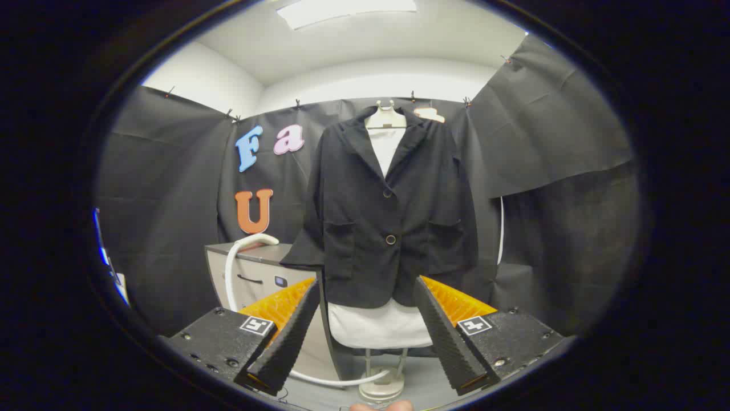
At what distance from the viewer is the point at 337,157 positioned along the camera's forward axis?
19.62 inches

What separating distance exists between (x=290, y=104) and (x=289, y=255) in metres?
1.418

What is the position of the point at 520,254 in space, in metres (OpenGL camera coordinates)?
(0.738, -0.265, -0.642)

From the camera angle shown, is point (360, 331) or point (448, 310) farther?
point (360, 331)

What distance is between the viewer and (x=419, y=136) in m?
0.483

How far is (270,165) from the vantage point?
951 mm

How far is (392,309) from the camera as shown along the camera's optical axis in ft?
1.267

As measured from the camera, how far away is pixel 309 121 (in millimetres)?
983

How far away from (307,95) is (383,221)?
143.1 centimetres

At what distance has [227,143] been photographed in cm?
94.7

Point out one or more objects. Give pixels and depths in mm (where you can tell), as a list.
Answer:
- black cloth wall (171,200)
- stand (382,388)
- white steamer hose (228,274)
- white hanger (386,118)
- white garment (381,327): 385 mm
- black blazer (393,217): 425 mm

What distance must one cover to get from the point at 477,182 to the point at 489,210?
7.48 inches

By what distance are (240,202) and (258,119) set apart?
69.9 centimetres

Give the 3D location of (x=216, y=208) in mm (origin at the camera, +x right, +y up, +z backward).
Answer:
(-1026, -2, -900)

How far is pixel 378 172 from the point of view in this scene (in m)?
0.455

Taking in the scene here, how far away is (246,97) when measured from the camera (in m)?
1.065

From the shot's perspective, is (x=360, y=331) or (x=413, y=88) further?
(x=413, y=88)

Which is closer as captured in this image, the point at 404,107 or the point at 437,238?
the point at 437,238
